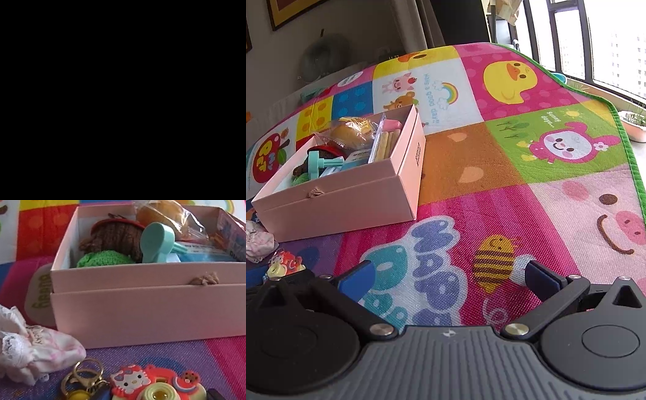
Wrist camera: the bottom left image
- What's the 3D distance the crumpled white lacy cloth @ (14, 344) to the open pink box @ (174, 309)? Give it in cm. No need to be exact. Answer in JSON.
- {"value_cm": 11}
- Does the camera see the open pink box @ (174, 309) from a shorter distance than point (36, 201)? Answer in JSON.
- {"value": true}
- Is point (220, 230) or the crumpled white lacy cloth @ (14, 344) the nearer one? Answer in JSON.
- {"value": "crumpled white lacy cloth @ (14, 344)"}
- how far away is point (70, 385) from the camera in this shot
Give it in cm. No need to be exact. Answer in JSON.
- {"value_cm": 17}
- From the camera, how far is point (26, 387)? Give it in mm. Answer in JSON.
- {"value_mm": 171}
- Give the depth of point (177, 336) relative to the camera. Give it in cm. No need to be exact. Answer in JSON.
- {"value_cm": 20}
